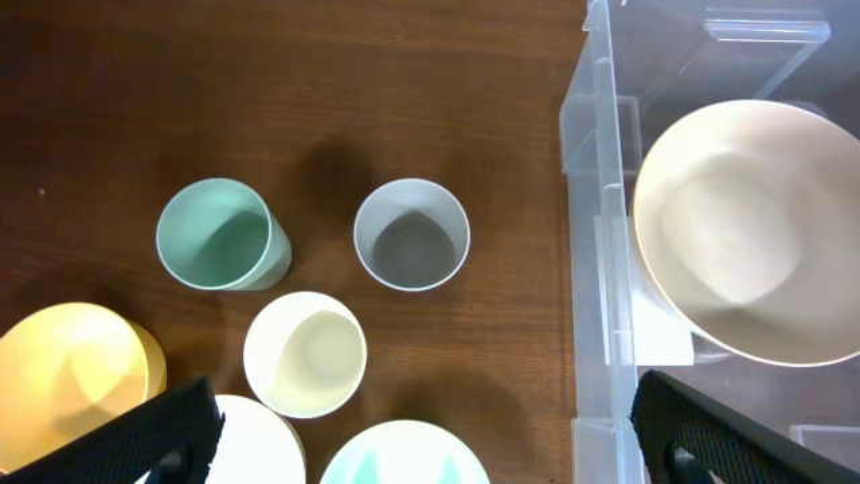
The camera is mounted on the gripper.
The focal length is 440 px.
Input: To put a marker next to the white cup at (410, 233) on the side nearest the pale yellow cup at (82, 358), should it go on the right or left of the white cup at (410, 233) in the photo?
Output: left
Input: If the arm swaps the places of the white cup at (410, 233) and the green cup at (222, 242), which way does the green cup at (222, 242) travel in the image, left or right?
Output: right
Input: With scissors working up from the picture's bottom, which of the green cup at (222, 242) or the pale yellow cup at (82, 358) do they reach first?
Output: the pale yellow cup
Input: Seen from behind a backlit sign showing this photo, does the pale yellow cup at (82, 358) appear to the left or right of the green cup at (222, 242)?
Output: right
